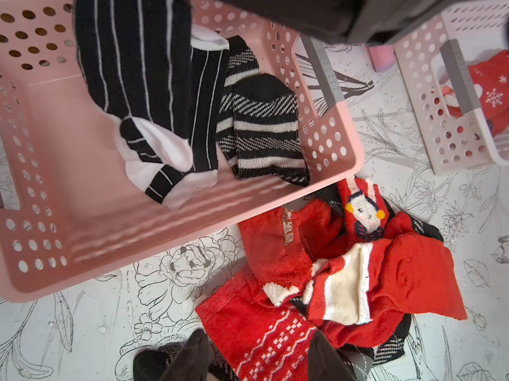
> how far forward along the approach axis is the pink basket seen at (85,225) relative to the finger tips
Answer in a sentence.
In the gripper's forward direction, the gap from the tips to the pink basket seen at (85,225) measures 148mm.
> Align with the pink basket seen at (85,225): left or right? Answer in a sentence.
To grasp the pink basket seen at (85,225), the jaws have to slide left.
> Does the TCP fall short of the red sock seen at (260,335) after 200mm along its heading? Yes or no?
No.
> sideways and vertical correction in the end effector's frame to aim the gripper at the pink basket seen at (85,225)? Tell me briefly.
Move the gripper 172mm left and 41mm down.
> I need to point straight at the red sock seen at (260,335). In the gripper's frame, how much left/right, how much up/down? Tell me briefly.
Move the gripper 1mm right and 122mm down.
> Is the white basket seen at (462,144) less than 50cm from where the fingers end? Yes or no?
Yes.
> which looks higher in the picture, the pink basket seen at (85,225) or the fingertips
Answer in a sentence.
In the picture, the pink basket seen at (85,225) appears higher than the fingertips.
